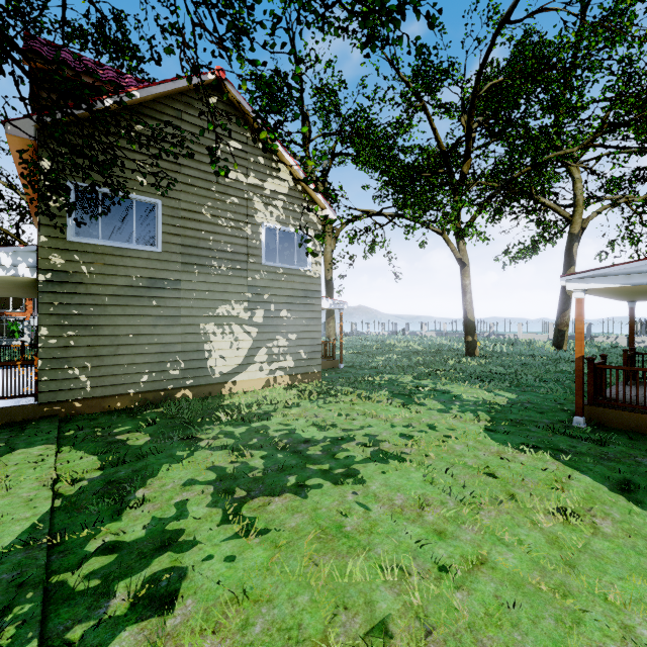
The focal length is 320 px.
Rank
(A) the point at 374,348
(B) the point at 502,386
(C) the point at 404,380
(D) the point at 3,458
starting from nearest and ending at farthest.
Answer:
(D) the point at 3,458, (B) the point at 502,386, (C) the point at 404,380, (A) the point at 374,348

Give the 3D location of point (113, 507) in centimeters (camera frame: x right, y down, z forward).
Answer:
(-246, 216, 379)

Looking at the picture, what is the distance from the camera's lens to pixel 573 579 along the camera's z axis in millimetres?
2730

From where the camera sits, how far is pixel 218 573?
9.18ft

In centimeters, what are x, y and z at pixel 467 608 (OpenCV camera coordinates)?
(110, 216, 246)

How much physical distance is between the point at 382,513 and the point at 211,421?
15.4ft

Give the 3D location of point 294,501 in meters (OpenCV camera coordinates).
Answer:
(-0.35, 2.16, 3.92)

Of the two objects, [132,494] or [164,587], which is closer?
[164,587]

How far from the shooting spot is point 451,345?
2784 cm

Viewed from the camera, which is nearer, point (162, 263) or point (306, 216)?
point (162, 263)

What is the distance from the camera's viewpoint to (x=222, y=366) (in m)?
9.84

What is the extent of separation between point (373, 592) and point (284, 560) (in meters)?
0.84

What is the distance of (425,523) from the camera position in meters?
3.51

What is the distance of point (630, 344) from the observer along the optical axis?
10383mm

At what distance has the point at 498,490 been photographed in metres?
4.18

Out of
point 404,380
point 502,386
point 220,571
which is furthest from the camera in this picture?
point 404,380

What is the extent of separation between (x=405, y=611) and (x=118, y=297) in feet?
28.3

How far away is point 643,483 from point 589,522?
1.65 meters

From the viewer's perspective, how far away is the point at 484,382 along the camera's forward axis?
11.8 metres

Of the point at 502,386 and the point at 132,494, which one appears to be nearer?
the point at 132,494

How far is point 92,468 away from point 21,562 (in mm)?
2091

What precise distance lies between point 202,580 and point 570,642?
2.74 m

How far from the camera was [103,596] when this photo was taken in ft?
8.38
